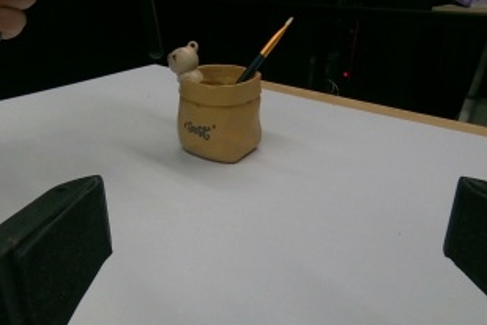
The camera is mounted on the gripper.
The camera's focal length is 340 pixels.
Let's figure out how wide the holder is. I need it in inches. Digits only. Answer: 3.0
